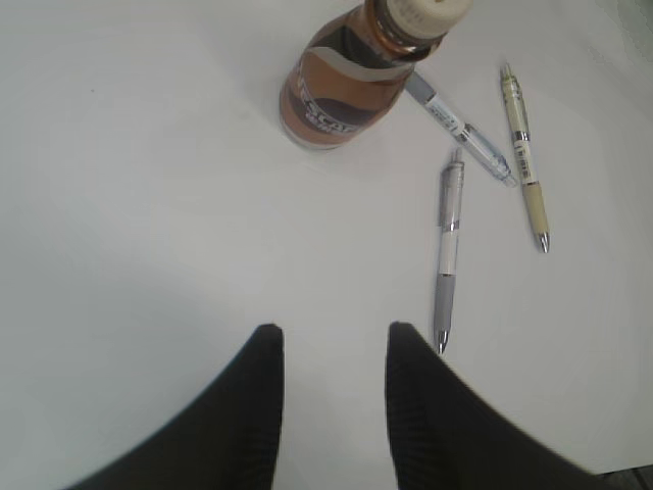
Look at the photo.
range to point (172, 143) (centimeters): 31.5
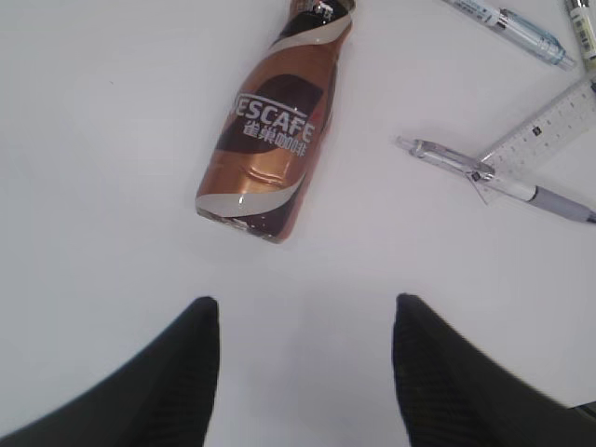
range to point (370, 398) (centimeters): 29.8
